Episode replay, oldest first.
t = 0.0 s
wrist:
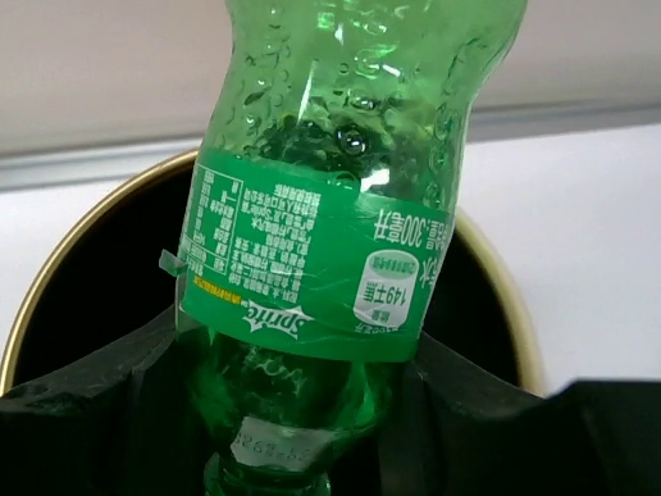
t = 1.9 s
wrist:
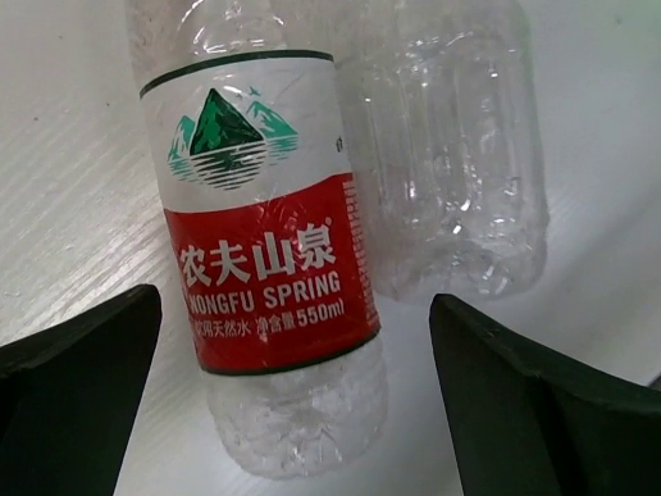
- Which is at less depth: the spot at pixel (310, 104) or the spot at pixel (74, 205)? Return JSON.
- {"answer": "spot at pixel (310, 104)"}
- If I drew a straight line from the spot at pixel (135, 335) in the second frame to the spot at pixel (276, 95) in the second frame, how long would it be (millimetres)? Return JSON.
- {"answer_mm": 75}
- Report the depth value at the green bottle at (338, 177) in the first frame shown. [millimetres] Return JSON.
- {"answer_mm": 82}
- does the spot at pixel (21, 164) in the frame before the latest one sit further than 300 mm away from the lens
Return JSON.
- {"answer": true}
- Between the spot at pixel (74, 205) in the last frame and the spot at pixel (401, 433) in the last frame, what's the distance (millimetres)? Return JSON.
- {"answer_mm": 164}
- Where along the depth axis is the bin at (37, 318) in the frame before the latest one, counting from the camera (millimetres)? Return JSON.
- {"answer_mm": 215}
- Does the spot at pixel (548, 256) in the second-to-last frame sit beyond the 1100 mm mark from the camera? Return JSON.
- {"answer": false}
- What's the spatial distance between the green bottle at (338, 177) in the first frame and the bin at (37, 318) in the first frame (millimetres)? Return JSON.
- {"answer_mm": 190}
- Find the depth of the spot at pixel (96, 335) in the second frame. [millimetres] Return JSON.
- {"answer_mm": 107}
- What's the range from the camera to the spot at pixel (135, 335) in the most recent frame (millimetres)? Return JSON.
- {"answer_mm": 130}
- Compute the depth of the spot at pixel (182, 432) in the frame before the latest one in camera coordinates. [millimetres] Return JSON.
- {"answer_mm": 108}
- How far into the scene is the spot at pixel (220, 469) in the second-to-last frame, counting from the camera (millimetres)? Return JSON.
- {"answer_mm": 102}
